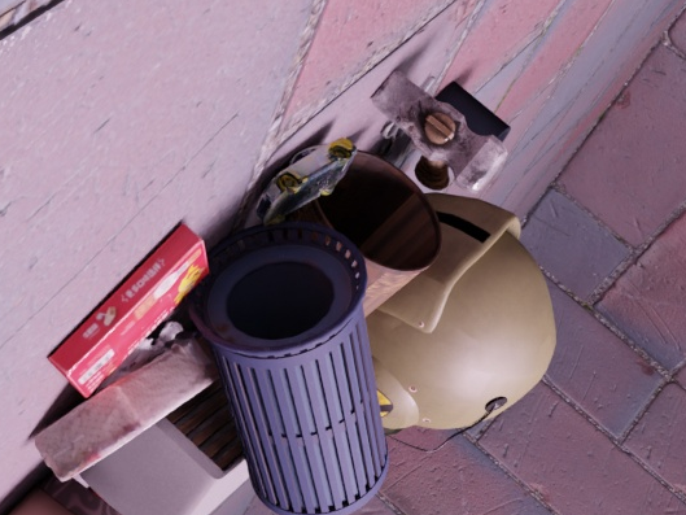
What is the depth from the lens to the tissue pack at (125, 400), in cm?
96.8
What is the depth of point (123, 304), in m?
0.843
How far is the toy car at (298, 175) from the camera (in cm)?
94.9
